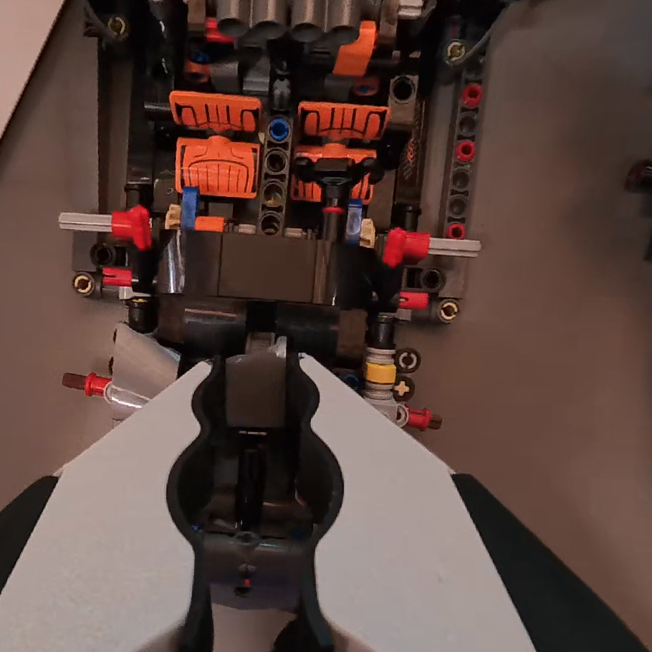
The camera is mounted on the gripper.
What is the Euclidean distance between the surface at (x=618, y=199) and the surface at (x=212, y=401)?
approx 154 millimeters
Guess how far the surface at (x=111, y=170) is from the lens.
Approximately 187 millimeters.
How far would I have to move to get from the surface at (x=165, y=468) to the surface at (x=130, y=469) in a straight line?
Straight line: 6 millimeters.
